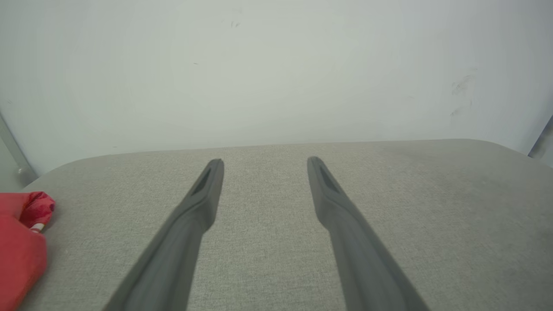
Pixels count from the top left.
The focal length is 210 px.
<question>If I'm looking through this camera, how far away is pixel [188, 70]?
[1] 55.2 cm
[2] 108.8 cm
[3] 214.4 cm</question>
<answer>1</answer>
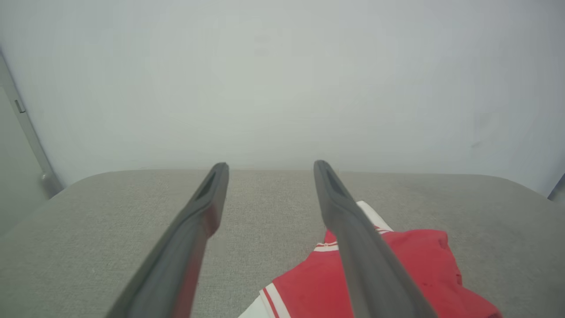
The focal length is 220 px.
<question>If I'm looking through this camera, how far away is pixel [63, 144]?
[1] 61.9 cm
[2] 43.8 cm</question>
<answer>1</answer>
